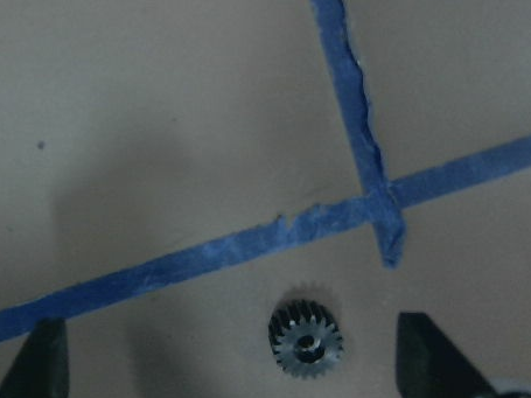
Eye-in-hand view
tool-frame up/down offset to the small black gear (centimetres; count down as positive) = 1
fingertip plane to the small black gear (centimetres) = 1
